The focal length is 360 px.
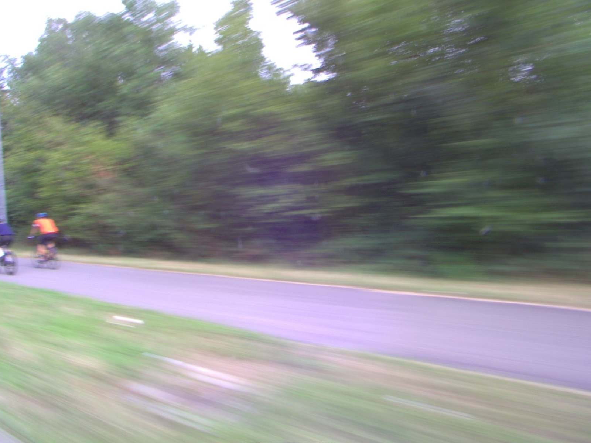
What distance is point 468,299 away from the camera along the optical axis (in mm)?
6100

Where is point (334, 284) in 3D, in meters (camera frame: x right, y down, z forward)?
(0.79, 1.23, 7.39)

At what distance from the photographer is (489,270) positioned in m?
7.07

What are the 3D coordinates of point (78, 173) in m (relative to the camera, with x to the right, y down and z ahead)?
(-9.29, -1.96, 15.28)

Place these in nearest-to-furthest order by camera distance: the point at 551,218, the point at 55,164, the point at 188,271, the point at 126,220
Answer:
the point at 551,218 < the point at 188,271 < the point at 126,220 < the point at 55,164

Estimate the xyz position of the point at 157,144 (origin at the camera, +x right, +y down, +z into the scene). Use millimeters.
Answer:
(-5205, -2805, 13616)

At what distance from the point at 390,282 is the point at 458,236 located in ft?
5.24

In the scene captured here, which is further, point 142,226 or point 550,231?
point 142,226

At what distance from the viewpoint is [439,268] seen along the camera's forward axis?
7.65m

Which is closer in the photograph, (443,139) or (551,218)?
(551,218)

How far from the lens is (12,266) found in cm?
1034

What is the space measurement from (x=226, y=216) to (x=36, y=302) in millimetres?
5547

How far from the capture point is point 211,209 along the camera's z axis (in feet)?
43.5

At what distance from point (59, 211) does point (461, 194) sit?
16715 millimetres

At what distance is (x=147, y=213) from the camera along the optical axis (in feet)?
44.4

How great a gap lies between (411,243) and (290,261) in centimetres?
319

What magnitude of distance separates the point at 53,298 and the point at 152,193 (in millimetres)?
6041

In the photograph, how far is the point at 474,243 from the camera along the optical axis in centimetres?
752

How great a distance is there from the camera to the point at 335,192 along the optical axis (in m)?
9.25

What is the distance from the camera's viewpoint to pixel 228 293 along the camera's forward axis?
7.21 metres

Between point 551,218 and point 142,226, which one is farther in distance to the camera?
point 142,226

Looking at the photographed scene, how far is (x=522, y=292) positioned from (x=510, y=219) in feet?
4.03

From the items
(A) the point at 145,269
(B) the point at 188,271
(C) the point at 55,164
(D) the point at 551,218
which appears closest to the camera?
(D) the point at 551,218
